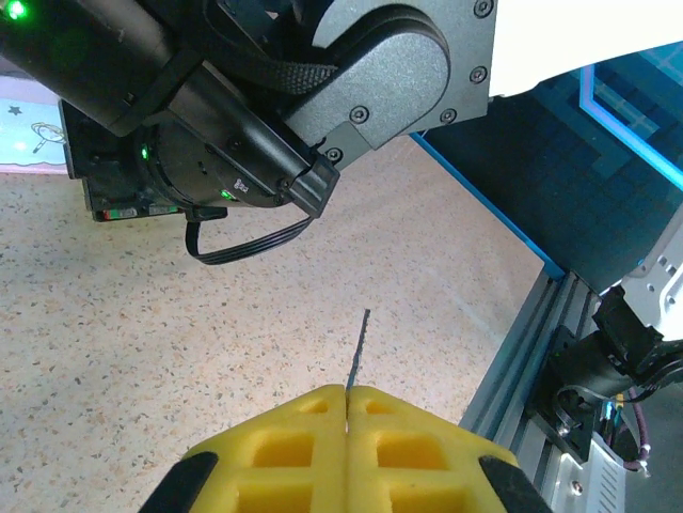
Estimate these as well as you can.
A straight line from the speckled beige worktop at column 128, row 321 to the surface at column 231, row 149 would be 163 millimeters long.
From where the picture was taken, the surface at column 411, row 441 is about 71 millimeters away.
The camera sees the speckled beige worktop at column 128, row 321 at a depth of 257 millimeters.
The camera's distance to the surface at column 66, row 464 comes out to 196 millimeters.
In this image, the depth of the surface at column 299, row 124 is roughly 141 millimeters.
